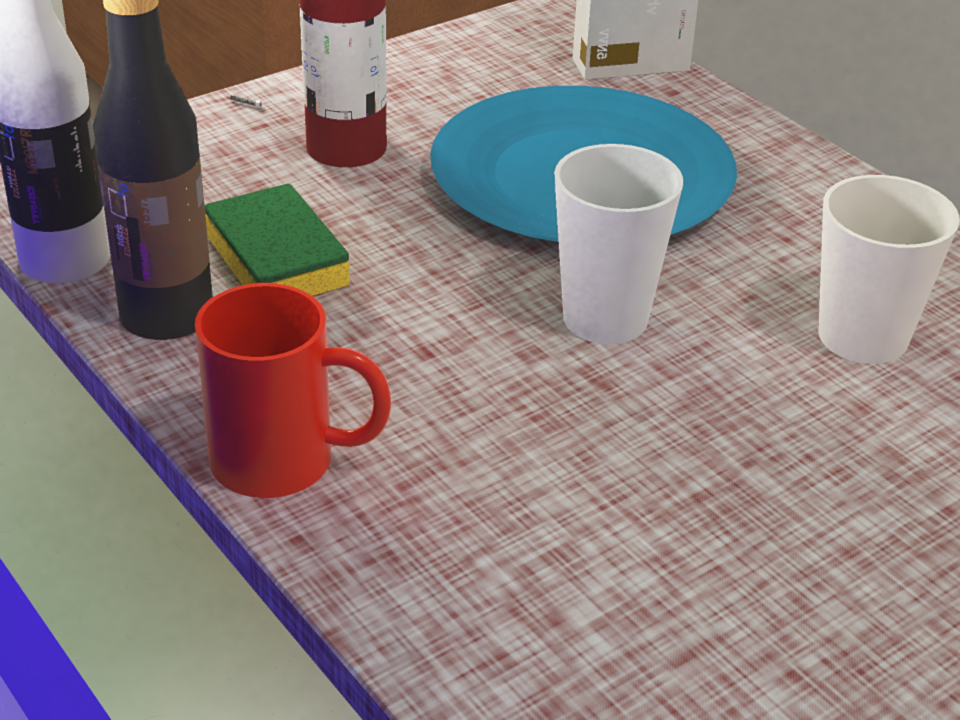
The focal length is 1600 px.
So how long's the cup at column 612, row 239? 12.5 cm.
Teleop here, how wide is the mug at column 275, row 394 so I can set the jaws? 10.0 cm.
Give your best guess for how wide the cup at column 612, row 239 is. 6.6 cm.
